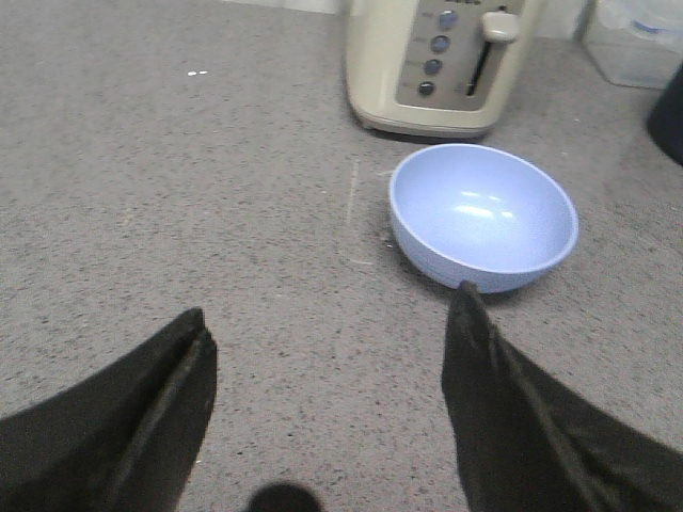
Please report the distance between the lens and pixel 64,348. Report lengths in cm. -> 32.0 cm, roughly.
Check which of pixel 354,146 and pixel 189,270 is farther from the camera. -> The farther one is pixel 354,146.
Assess if pixel 199,482 is at a larger distance from the camera than pixel 461,157. -> no
In this picture, how far from the camera is pixel 66,107, in cm? -> It's 48.8 cm away.
Distance, pixel 492,92 to pixel 189,270, in cm? -> Straight line: 30.1 cm.
What distance separates pixel 492,92 from the camera, in cm? -> 46.7 cm from the camera.
